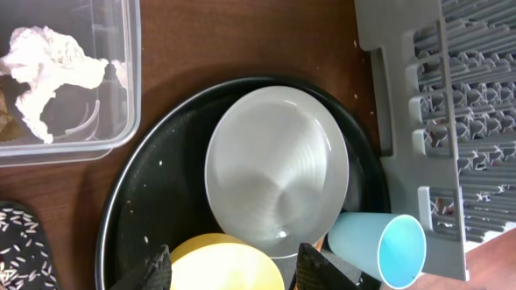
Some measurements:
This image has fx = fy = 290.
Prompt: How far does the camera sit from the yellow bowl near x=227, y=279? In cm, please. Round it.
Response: 28 centimetres.

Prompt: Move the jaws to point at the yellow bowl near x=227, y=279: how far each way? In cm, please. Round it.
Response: Left by 1 centimetre, down by 16 centimetres.

